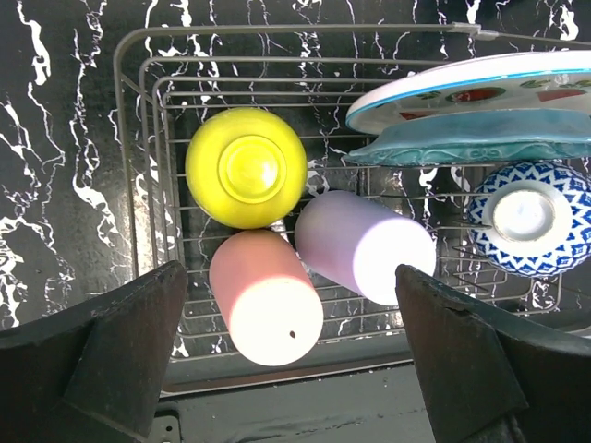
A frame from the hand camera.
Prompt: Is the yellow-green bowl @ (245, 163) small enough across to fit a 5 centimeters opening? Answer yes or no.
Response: no

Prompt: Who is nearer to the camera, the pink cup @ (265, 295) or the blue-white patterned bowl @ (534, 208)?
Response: pink cup

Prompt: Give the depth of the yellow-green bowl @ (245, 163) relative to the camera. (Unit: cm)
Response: 27.8

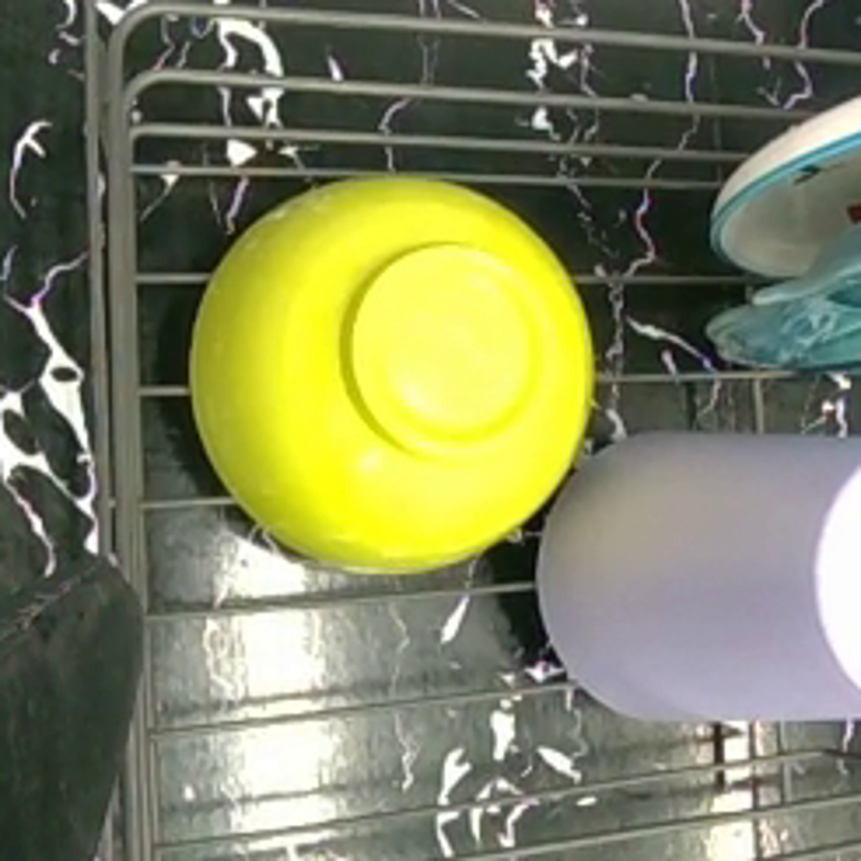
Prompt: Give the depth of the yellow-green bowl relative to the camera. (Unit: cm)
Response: 32.8

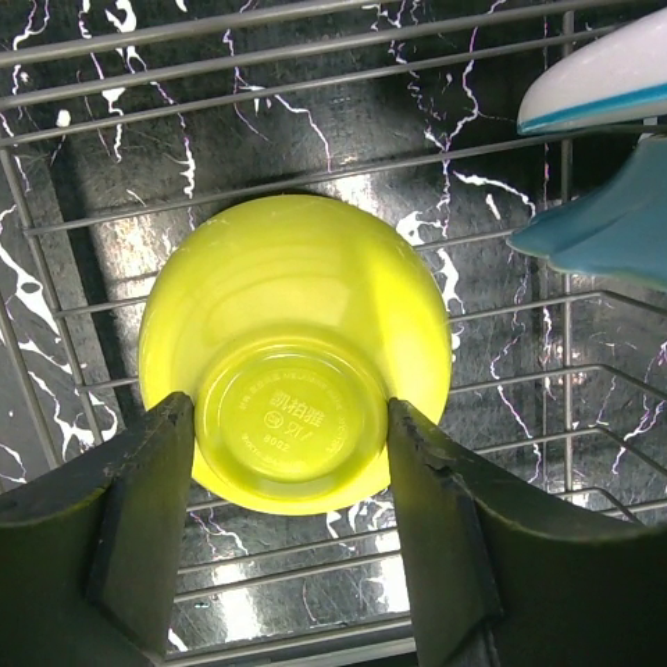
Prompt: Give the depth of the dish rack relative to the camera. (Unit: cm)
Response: 24.7

